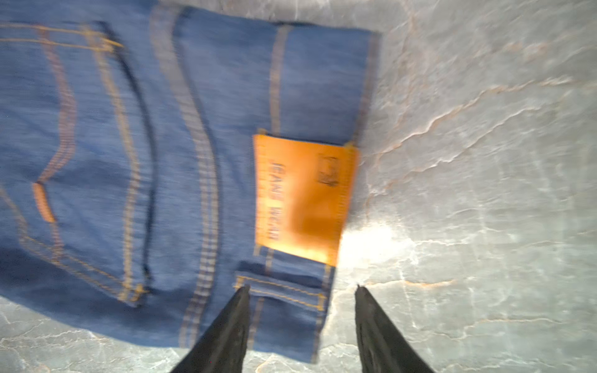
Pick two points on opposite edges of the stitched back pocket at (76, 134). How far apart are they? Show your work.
Actual span ~ 17.0 cm
Edges: (76, 24), (76, 275)
Span in the image = 275 - 24 = 251 px
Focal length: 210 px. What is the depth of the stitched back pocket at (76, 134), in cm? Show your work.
Distance from the camera = focal length * actual span / span in the image = 210 * 17.0 / 251 = 14.2 cm
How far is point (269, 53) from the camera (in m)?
0.115
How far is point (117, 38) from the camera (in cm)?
11.9
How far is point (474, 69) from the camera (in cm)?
11.2
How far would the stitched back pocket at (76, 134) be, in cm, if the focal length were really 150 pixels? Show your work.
Distance from the camera = focal length * actual span / span in the image = 150 * 17.0 / 251 = 10.2 cm
